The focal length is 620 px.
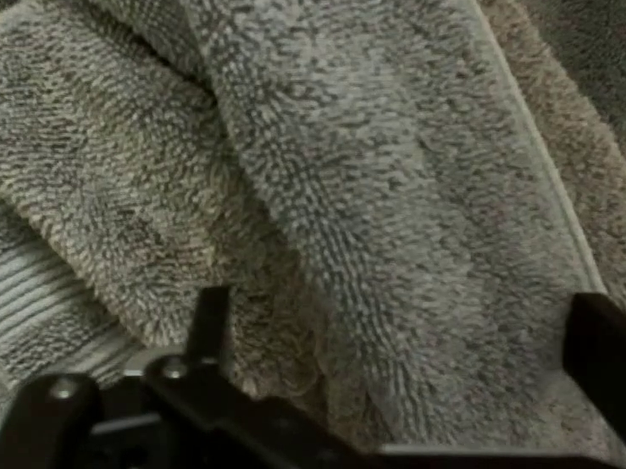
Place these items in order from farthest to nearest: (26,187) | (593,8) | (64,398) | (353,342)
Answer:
(593,8), (26,187), (353,342), (64,398)

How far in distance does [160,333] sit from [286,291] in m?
0.036

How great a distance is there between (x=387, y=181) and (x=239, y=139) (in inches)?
1.38

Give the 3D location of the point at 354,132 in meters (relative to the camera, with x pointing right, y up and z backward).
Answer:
(0.009, 0.023, -0.141)

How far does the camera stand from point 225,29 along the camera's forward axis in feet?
0.469

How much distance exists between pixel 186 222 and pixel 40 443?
77mm

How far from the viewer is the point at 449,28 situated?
157 millimetres

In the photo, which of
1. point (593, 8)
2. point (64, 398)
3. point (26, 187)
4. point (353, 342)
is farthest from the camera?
point (593, 8)

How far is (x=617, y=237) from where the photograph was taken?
17.2cm

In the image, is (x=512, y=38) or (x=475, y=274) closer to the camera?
(x=475, y=274)

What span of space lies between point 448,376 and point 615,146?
8.9 cm

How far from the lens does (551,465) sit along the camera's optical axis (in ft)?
0.311

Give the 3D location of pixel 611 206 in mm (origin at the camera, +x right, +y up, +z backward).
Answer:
(82, 8, -174)

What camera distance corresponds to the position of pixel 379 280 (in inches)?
5.39

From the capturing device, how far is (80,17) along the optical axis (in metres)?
0.170

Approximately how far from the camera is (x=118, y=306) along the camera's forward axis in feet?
0.546

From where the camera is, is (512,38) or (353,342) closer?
(353,342)

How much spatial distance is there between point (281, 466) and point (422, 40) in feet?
0.364

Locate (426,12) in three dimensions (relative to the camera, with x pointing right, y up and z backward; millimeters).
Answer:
(28, 56, -156)

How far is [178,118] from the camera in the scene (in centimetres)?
15.9

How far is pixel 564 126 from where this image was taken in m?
0.174

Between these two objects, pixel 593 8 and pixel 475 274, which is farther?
pixel 593 8

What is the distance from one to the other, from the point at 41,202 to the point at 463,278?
115 mm
